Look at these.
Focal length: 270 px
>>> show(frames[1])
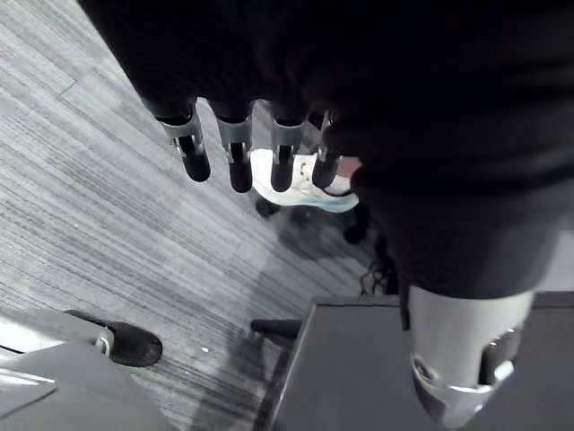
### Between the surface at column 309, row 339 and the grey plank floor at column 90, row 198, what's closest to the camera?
The surface at column 309, row 339.

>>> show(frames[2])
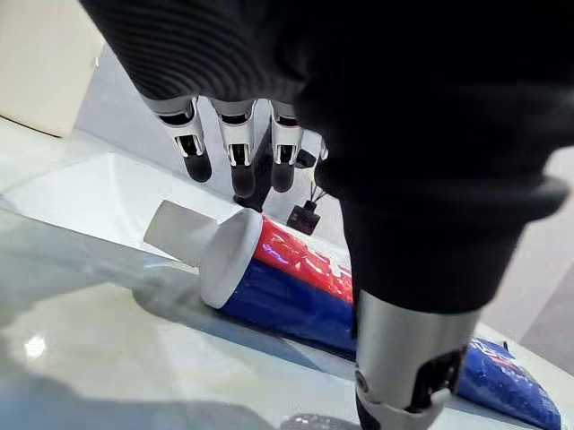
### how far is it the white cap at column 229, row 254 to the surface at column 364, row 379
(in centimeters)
6.4cm.

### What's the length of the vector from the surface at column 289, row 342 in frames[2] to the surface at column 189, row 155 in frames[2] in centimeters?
11.9cm.

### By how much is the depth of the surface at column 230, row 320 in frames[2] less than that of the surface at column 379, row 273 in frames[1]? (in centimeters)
61.8cm.

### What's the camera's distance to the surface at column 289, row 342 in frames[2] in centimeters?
12.4cm.

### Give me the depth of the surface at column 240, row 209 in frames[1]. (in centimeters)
70.4cm.

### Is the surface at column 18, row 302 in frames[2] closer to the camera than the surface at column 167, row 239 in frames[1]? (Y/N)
Y.

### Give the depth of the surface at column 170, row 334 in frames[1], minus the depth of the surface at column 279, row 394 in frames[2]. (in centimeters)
47.2cm.

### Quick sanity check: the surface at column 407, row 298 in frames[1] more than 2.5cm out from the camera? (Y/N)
Y.

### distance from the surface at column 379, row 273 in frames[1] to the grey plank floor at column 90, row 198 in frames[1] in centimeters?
68.8cm.

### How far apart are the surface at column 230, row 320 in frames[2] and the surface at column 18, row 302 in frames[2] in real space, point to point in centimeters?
6.9cm.

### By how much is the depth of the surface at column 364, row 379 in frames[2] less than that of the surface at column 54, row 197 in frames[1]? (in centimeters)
42.1cm.

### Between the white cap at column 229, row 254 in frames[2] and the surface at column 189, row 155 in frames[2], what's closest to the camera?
The white cap at column 229, row 254 in frames[2].

